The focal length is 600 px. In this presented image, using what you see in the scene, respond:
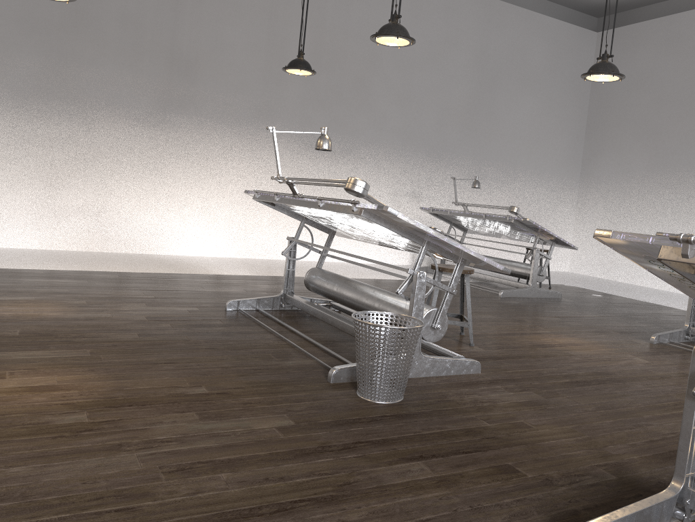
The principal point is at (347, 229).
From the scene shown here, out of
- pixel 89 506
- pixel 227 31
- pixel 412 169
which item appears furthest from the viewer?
pixel 412 169

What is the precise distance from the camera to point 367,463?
2.13 m

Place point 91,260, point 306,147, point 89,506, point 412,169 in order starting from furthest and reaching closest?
point 412,169 → point 306,147 → point 91,260 → point 89,506

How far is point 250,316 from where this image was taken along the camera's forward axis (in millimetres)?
4329

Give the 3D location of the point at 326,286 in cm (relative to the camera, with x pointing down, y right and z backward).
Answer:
(41, -15, -438)

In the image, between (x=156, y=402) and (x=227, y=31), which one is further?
(x=227, y=31)

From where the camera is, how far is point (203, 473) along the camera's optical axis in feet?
6.37

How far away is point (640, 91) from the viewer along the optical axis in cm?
1001

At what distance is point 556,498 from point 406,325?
45.4 inches

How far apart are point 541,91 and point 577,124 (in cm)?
106

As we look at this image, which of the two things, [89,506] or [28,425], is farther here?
[28,425]

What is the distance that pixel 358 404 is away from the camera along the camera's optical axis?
2744 millimetres

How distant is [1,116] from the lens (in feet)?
21.5

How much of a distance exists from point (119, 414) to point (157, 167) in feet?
17.9

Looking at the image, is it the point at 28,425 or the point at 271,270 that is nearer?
the point at 28,425

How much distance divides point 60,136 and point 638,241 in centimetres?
666

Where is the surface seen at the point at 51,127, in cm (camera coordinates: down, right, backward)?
(-115, -334, -680)

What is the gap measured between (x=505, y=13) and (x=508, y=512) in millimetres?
9283

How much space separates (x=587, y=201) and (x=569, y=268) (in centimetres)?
127

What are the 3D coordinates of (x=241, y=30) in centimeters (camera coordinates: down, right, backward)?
(-255, -136, -774)

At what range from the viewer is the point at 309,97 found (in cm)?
827

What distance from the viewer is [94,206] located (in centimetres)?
709

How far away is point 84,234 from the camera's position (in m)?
7.06
